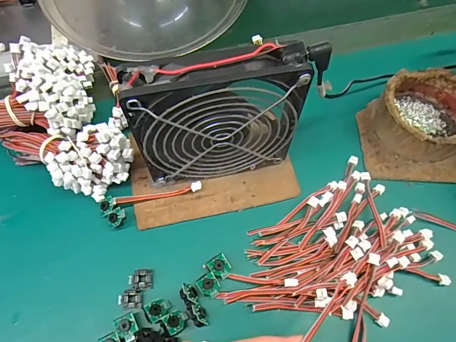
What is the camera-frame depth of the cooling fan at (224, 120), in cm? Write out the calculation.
Opposite edges: (118, 101), (328, 67)
Physical span parallel to the image plane ≈ 16.0 cm
Apparent span = √((328 - 118)² + (101 - 67)²) = 213 px
Focal length ≈ 330 px
Distance from the camera = focal length · physical span / apparent span = 330 · 16.0 / 213 = 24.8 cm
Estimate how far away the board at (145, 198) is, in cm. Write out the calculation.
Opposite edges: (100, 209), (200, 181)
Physical span parallel to the image plane ≈ 8.9 cm
Apparent span = √((200 - 100)² + (209 - 181)²) = 104 px
Distance from the camera = focal length · physical span / apparent span = 330 · 8.9 / 104 = 28.2 cm
